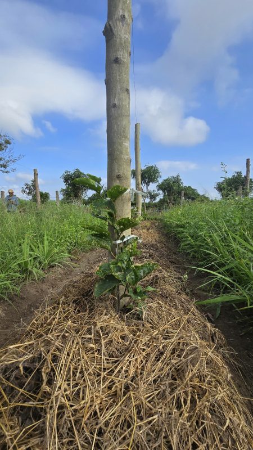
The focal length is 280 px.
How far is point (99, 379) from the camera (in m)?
1.170
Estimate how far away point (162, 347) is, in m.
1.268
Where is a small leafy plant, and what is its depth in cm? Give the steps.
Position in the image: (116, 247)
Edge pixels: (93, 175), (139, 310)
Span in the image = √((139 - 93)² + (310 - 175)²) = 143 px
Actual span ≈ 69.9 cm
Distance = focal length · actual span / span in the image = 280 · 69.9 / 143 = 136.9 cm
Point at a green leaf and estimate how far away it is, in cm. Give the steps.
Position in the image: (221, 300)
Edge pixels: (195, 302), (243, 298)
Span in the image = √((243 - 195)² + (302 - 298)²) = 48 px
Actual span ≈ 28.1 cm
Distance = focal length · actual span / span in the image = 280 · 28.1 / 48 = 163.9 cm
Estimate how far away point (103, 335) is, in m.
1.287
